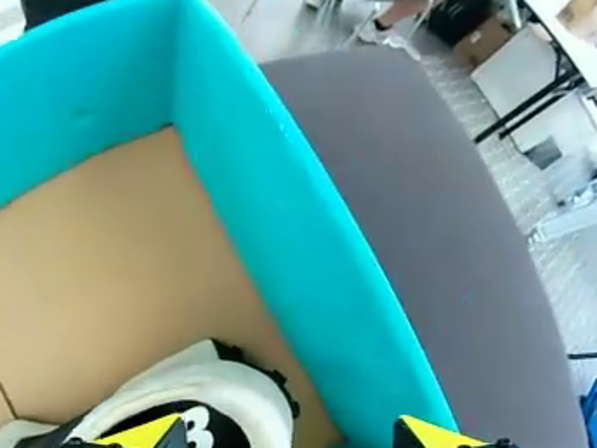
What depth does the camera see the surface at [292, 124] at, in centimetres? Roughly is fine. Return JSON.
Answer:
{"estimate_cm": 15}
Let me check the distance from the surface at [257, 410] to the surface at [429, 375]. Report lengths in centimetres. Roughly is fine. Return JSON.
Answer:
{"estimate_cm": 7}
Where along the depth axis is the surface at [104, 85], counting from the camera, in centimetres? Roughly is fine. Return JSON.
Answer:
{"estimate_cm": 19}
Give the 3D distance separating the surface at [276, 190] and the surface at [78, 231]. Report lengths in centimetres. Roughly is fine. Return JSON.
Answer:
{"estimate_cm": 16}
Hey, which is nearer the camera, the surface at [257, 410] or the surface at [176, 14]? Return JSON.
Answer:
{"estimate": "surface at [257, 410]"}
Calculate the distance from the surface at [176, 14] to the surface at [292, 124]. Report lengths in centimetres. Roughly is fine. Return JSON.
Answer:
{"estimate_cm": 10}
